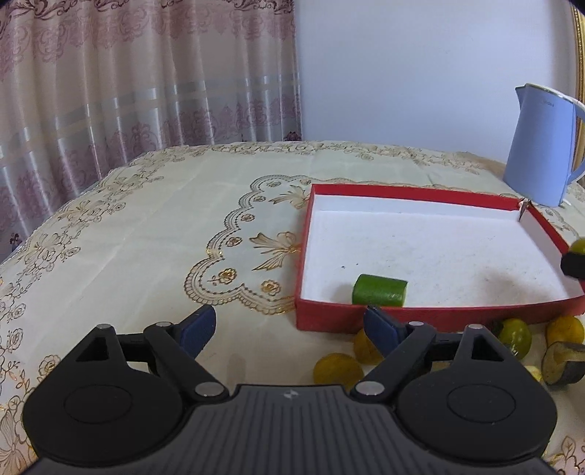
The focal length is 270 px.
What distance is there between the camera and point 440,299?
0.681 feet

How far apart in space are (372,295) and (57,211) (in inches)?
22.90

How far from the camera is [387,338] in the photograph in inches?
4.13

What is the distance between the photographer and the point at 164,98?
75.8 centimetres

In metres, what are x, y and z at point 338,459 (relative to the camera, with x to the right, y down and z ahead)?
(0.009, 0.041, 0.039)

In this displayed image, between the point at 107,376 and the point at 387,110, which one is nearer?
the point at 107,376

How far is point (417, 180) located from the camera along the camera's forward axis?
42.0cm

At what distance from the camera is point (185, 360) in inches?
2.82

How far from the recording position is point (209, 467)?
0.035 meters

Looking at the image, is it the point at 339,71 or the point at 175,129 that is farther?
the point at 339,71

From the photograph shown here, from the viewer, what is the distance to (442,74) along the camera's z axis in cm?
84.9

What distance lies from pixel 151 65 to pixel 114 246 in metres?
0.694

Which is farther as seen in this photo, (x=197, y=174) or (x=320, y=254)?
(x=197, y=174)

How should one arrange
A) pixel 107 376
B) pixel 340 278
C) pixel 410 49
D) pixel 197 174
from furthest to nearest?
pixel 410 49, pixel 197 174, pixel 340 278, pixel 107 376

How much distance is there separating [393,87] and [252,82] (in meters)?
0.618

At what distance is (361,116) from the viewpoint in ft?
3.750

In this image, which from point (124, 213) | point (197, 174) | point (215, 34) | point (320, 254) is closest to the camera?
point (320, 254)

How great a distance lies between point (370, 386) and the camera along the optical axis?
60 mm

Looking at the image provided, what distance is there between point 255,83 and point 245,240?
1.042 metres

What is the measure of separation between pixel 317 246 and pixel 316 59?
1188mm

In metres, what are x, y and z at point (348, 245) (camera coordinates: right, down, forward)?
(0.059, 0.002, 0.275)

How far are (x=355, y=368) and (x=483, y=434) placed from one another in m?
0.115

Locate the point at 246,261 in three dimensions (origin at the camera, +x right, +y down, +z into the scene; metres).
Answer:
(-0.043, 0.018, 0.265)
